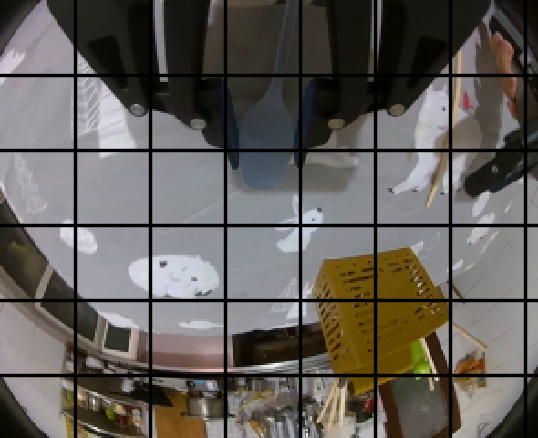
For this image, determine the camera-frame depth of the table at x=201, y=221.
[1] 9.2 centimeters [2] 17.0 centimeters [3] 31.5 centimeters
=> 2
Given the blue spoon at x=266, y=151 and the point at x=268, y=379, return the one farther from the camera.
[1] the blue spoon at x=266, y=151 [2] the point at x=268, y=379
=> 2
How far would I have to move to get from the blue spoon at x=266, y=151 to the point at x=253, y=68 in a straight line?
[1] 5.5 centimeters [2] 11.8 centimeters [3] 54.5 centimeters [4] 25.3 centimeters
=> 1
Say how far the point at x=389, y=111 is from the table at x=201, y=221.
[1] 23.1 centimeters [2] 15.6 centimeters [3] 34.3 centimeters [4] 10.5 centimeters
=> 2
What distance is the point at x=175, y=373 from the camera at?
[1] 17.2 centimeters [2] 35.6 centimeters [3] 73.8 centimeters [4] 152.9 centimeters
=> 3
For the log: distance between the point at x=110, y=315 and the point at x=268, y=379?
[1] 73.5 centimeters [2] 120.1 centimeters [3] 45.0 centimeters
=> 2
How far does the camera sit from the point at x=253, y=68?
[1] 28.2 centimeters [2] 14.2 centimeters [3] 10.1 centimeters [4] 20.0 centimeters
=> 3
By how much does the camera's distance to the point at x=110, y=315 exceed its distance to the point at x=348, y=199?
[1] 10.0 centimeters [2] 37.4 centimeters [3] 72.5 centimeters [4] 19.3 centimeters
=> 1
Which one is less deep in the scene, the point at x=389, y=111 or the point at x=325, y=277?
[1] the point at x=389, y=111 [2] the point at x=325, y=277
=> 1
